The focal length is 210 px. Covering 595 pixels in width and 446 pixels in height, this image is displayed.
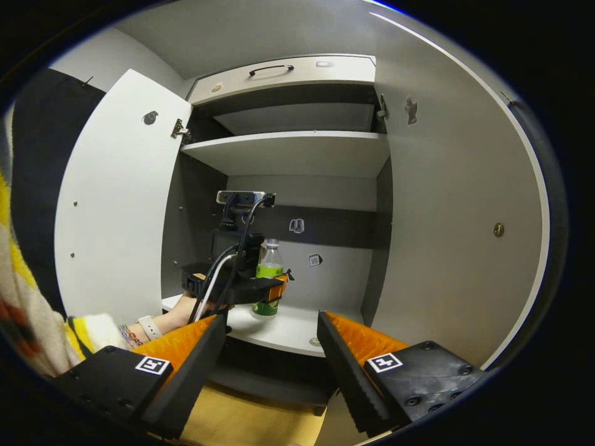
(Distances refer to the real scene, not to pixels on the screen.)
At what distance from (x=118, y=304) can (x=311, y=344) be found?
0.403 m

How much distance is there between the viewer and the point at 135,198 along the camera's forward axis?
0.296 meters

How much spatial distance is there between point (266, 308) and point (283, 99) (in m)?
0.570

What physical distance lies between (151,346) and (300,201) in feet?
1.719

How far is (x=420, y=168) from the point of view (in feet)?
0.600

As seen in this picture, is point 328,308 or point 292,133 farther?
point 328,308

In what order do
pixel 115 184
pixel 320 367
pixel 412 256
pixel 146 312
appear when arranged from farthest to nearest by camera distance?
pixel 320 367, pixel 146 312, pixel 115 184, pixel 412 256

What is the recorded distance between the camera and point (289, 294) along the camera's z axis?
0.550m

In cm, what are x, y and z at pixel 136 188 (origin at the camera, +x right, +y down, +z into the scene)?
(-31.3, -8.1, 29.7)

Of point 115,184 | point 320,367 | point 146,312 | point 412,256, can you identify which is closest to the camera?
point 412,256

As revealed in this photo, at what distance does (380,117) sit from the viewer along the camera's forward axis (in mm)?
305

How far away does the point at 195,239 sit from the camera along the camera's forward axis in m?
0.498

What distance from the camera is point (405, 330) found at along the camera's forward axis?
158mm

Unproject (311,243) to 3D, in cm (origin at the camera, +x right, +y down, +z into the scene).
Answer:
(4.1, 6.3, 54.8)

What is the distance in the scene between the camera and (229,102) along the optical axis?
416mm

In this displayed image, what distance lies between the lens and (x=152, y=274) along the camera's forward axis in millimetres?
346

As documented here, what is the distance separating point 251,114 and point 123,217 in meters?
0.462

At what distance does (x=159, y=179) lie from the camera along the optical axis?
354mm

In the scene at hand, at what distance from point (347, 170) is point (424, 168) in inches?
13.30

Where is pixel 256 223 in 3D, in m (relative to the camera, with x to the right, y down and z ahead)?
(-0.122, 0.003, 0.584)

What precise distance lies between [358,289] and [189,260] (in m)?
0.476

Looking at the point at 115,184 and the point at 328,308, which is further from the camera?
the point at 328,308
